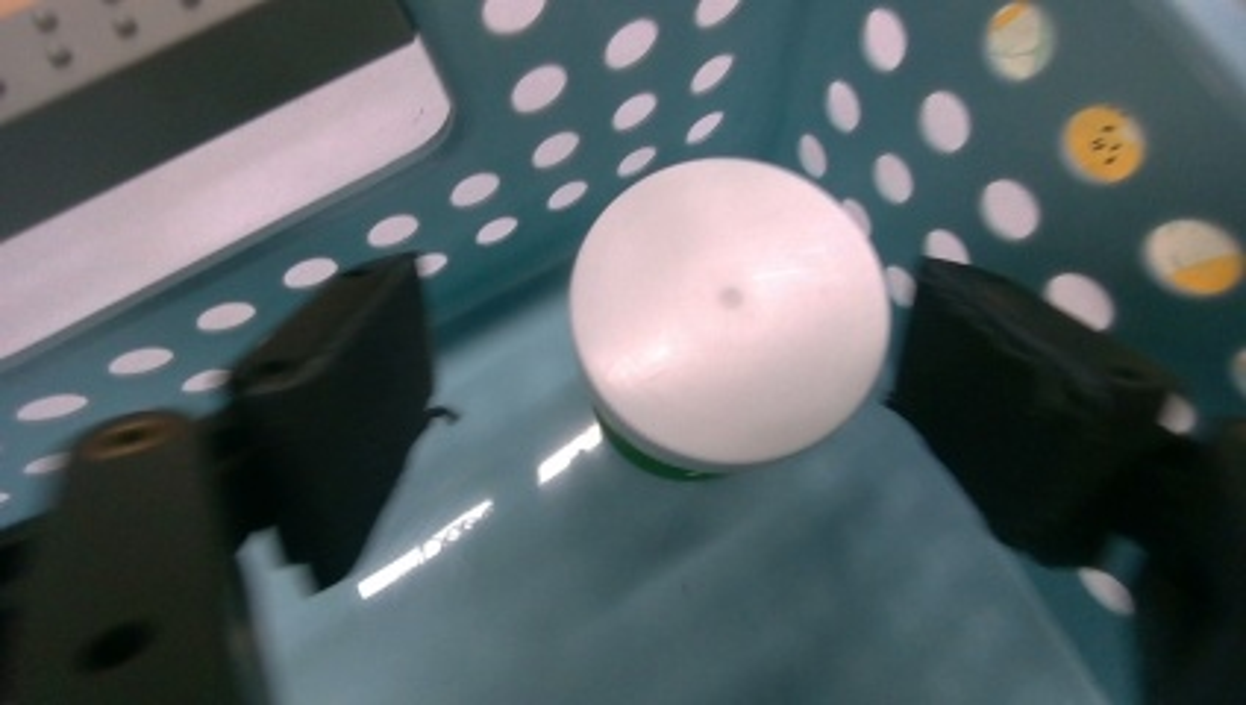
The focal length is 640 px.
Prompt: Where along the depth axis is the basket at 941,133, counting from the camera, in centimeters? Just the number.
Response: 9.0

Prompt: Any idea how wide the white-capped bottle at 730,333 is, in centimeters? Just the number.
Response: 4.0

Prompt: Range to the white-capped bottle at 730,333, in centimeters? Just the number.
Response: 7.9

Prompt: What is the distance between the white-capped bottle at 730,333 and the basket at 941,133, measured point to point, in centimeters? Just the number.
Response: 4.4

